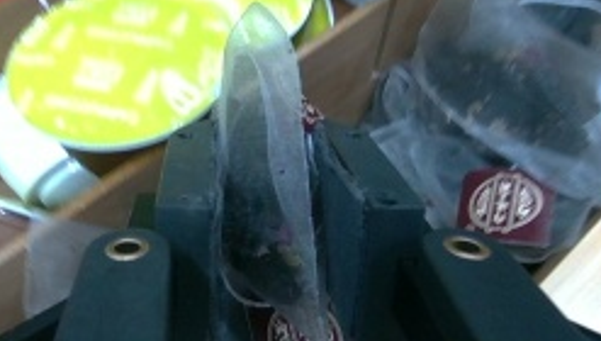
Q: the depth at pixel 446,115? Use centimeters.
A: approx. 13.4 centimeters
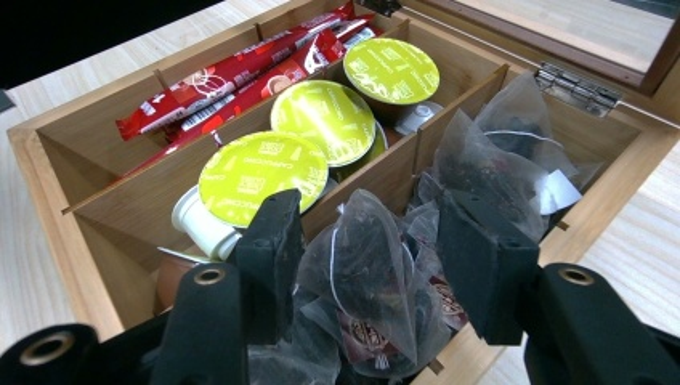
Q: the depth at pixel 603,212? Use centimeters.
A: approx. 12.7 centimeters
